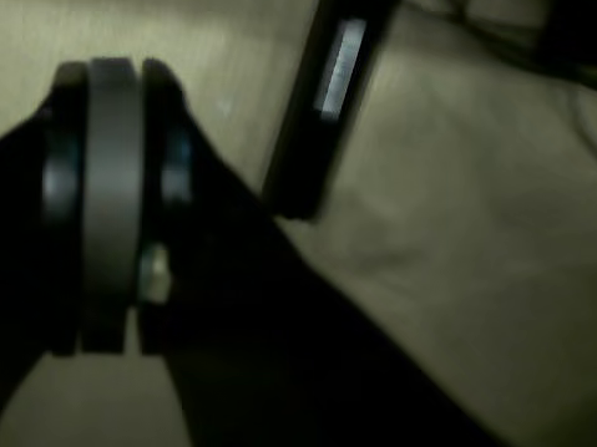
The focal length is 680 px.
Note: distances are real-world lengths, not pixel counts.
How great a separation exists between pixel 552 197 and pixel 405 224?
69 millimetres

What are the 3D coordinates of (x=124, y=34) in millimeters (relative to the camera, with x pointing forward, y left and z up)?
(306, 81, 89)

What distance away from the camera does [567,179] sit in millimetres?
370

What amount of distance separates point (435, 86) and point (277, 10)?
0.08 metres

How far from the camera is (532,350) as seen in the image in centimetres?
41.9

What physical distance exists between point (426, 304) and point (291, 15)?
0.572 feet

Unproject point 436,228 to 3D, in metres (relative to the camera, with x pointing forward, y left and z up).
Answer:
(0.377, -0.066, -0.001)

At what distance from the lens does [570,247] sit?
0.39 metres

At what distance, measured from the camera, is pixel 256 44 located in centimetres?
31.9

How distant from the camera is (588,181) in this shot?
0.37m

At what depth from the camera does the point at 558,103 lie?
0.35 m

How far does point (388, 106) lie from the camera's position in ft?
1.12

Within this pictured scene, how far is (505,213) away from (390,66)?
9.8cm

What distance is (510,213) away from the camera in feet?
1.23

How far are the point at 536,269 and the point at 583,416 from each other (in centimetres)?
10.3

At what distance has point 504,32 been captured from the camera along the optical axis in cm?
33.0

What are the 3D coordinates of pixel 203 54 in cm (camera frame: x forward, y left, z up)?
(31.7, 4.4, 8.0)
